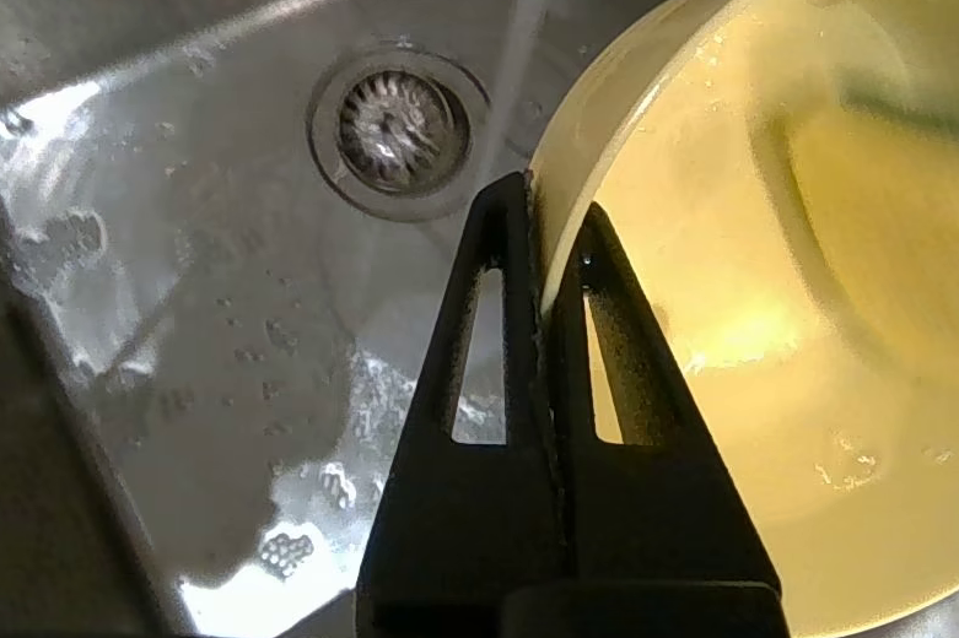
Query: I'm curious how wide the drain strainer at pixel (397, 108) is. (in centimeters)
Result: 10.1
